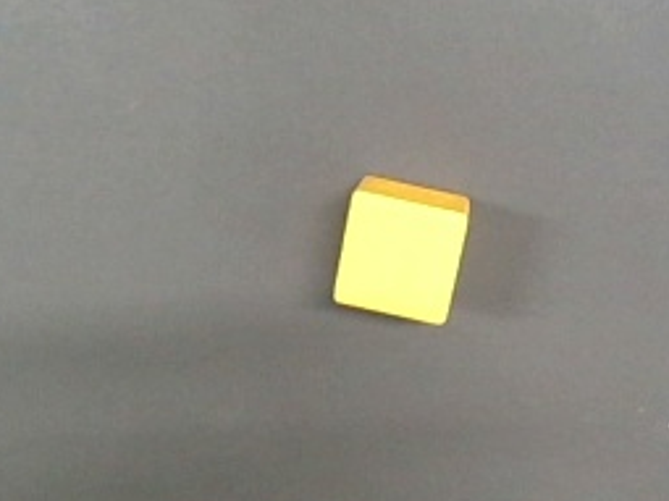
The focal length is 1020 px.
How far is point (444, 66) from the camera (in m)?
0.460
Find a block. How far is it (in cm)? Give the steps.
Location: (402, 250)
Edge pixels: (339, 237), (463, 262)
Apparent size = √((463 - 339)² + (262 - 237)²) = 126 px
Real size ≈ 5.3 cm
Distance from the camera = focal length · real size / apparent size = 1020 · 5.3 / 126 = 42.9 cm
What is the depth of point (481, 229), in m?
0.479
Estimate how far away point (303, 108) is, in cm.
46.7
